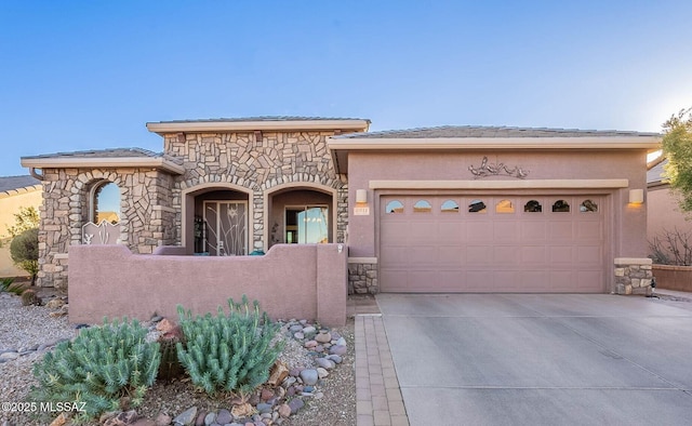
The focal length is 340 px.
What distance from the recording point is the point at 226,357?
3.02m

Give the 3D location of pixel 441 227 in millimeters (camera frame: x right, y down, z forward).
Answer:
(2188, 334, 7820)

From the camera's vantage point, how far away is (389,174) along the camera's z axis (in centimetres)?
778

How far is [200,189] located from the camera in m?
10.4

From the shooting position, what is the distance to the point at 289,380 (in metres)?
3.53

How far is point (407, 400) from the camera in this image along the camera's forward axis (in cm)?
308

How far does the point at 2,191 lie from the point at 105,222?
7.61m

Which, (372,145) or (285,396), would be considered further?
(372,145)

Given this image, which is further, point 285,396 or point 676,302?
point 676,302

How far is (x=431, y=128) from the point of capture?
9031 mm

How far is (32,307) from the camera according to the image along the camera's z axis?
24.4 ft

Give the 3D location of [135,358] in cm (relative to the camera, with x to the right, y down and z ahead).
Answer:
(-183, 126, 297)

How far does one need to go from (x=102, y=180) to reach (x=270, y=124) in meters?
4.92

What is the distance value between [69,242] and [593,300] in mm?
12946

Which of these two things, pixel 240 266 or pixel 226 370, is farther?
pixel 240 266

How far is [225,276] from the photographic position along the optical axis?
5551 mm

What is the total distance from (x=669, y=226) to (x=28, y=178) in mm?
27239

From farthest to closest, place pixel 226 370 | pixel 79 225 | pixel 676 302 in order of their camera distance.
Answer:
pixel 79 225, pixel 676 302, pixel 226 370

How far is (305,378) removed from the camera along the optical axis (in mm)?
3604

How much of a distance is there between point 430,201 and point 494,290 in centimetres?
247

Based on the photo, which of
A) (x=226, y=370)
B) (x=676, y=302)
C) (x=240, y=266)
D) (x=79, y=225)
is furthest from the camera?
(x=79, y=225)

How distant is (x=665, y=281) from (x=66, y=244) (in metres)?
17.0

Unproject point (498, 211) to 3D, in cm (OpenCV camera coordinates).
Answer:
(353, -4, 788)
